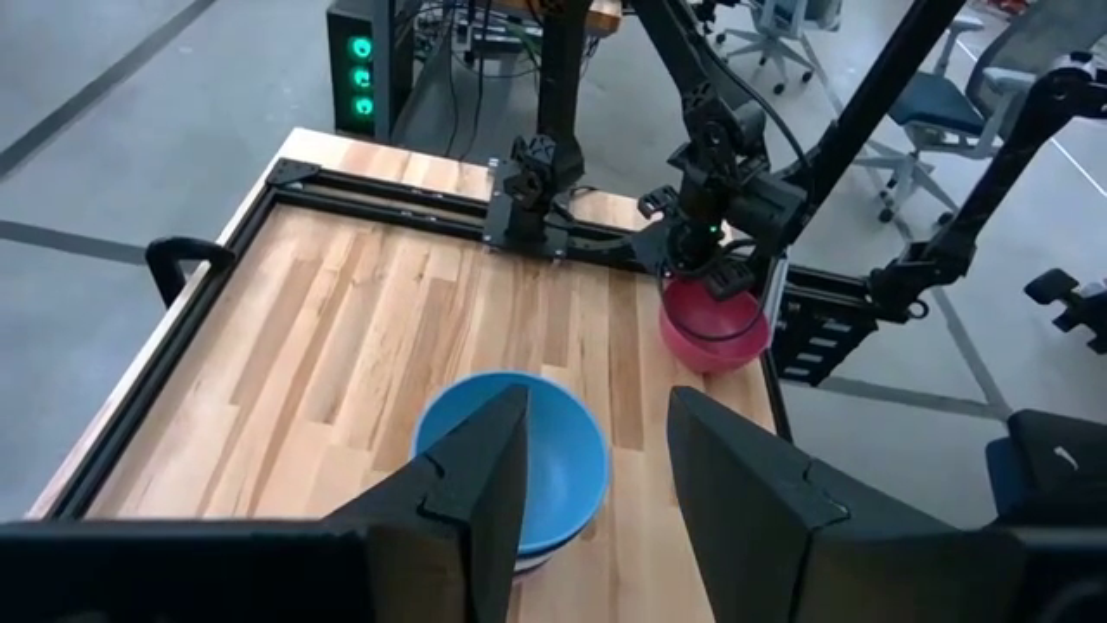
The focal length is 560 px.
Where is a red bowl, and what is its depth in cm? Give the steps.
Location: (713, 317)
Edge pixels: (659, 327), (767, 327)
Size in the image = 767 − 659 = 108 px
True size ≈ 14.6 cm
Distance = focal length × true size ÷ size in the image = 560 × 14.6 ÷ 108 = 75.7 cm
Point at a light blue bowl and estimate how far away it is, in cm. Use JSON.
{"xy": [566, 447], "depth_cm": 46.5}
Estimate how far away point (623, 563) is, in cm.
58.8
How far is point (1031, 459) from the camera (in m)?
1.184
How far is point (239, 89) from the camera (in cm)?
251.0
